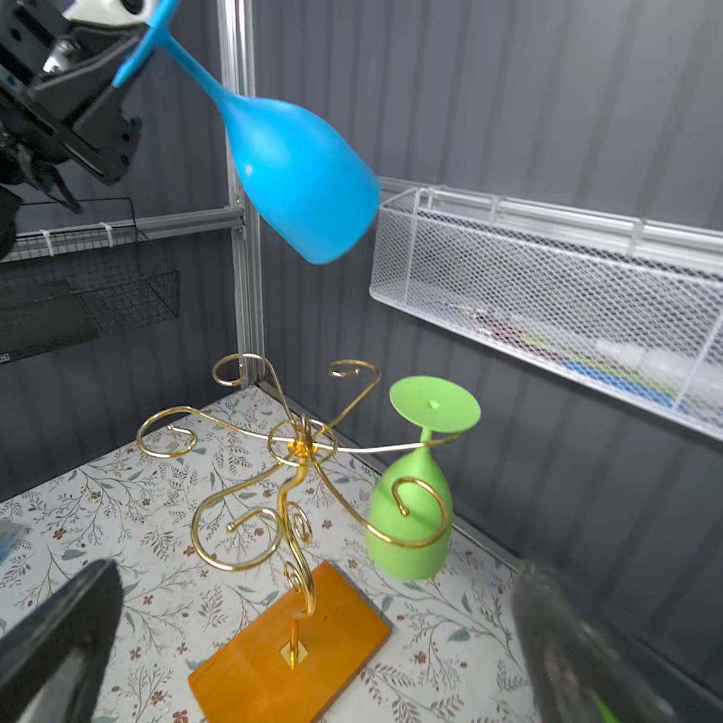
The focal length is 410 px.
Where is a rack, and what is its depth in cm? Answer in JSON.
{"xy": [722, 352], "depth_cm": 29.8}
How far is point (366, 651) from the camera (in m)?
0.479
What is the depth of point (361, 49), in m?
0.574
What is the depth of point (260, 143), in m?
0.254
